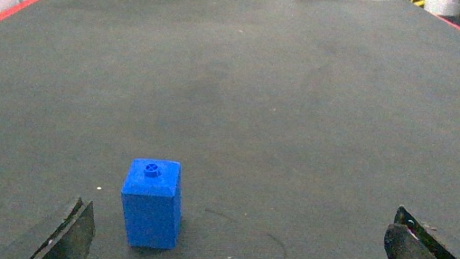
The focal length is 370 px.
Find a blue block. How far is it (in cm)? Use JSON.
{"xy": [152, 203], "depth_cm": 31.2}
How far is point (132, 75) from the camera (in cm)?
68.1
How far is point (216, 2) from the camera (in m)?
1.215
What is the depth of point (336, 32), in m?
0.987
